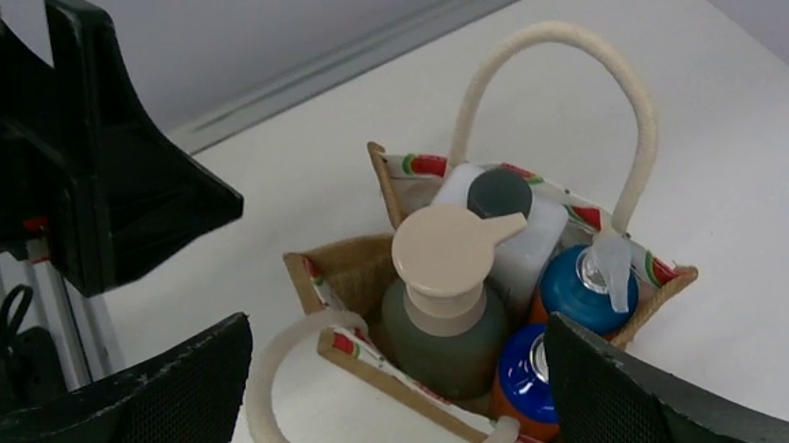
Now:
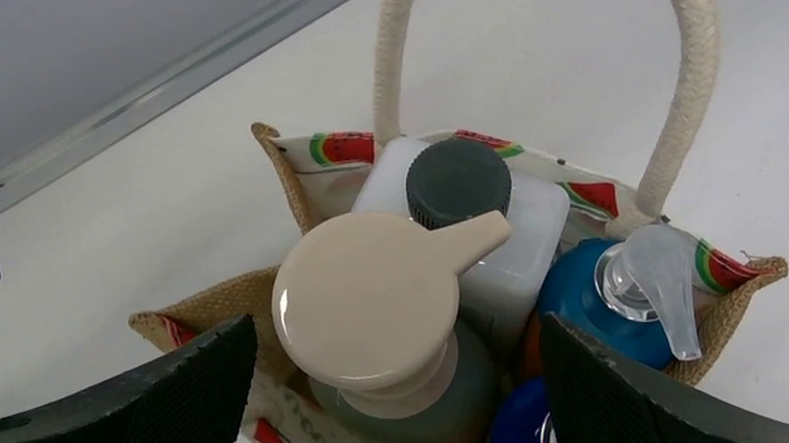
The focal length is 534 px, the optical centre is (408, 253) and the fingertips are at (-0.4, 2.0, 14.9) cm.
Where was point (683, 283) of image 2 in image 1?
[624, 270]
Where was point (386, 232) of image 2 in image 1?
[458, 216]
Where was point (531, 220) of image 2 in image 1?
[542, 226]
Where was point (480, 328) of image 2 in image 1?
[501, 293]
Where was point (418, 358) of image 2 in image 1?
[467, 285]
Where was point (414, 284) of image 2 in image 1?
[470, 246]
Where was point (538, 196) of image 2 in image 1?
[549, 211]
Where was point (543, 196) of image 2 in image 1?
[552, 212]
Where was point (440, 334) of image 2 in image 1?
[481, 275]
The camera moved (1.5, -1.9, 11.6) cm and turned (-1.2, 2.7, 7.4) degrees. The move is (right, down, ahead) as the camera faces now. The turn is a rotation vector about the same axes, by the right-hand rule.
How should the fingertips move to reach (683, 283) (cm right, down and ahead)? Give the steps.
Same point in image 1: (624, 270)
Lens distortion: small
Corrected for the turn = (624, 270) rotated by (1.2, -2.7, -7.4) degrees = (595, 233)
Parallax in x = 595 − 683 = -88 px
Pixels from centre = 595 − 408 = 187 px
Depth = (focal length × move right − pixels from centre × move ahead) / parallax = (534 × 1.5 − 187 × 11.6) / (-88) = (801 − 2169.2) / (-88) = -1368.2 / (-88) = 15.5 cm
Right of the camera = (x − centre x) × depth / focal length = (683 − 408) × 15.5 / 534 = 8.0 cm
Down from the camera = (y − centre y) × depth / focal length = (283 − 253) × 15.5 / 534 = 0.9 cm
From the fingertips = (right, down, depth) − fingertips = (8.0, 0.9, 15.5) − (-0.4, 2.0, 14.9) = (8.4, -1.1, 0.6) cm
Is that point where the fingertips would close? no
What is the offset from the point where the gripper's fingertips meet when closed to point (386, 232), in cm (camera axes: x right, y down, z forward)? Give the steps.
Same point in image 1: (458, 216)
Lens distortion: small
Corrected for the turn = (458, 216) rotated by (1.2, -2.7, -7.4) degrees = (427, 200)
Parallax in x = 427 − 386 = 41 px
Pixels from centre = 427 − 408 = 19 px
Depth = (focal length × move right − pixels from centre × move ahead) / parallax = (534 × 1.5 − 19 × 11.6) / 41 = (801 − 220.4) / 41 = 580.6 / 41 = 14.2 cm
Right of the camera = (x − centre x) × depth / focal length = (386 − 408) × 14.2 / 534 = -0.6 cm
Down from the camera = (y − centre y) × depth / focal length = (232 − 253) × 14.2 / 534 = -0.6 cm
From the fingertips = (right, down, depth) − fingertips = (-0.6, -0.6, 14.2) − (-0.4, 2.0, 14.9) = (-0.2, -2.6, -0.7) cm
Is that point where the fingertips would close? no
